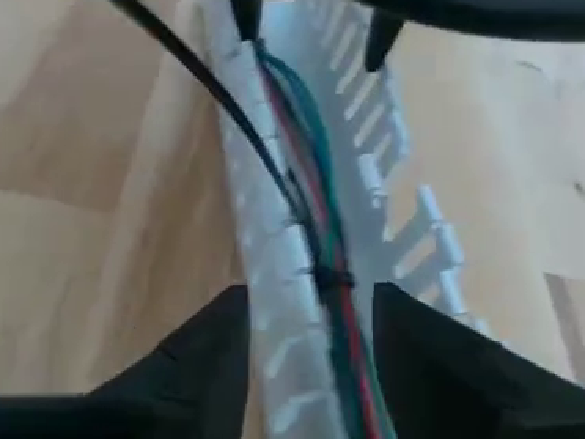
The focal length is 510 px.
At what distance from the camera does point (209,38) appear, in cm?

22.6 cm

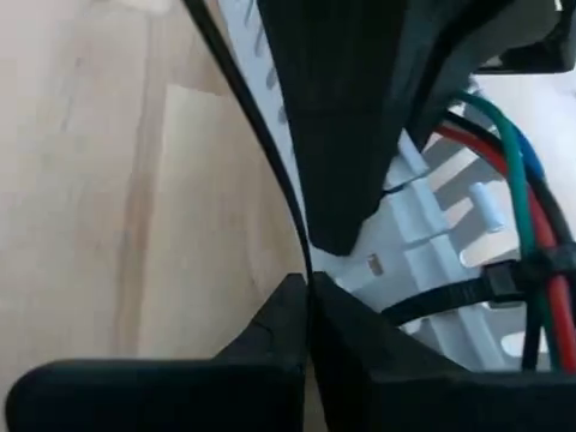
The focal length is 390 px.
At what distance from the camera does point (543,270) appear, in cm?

8.4 cm

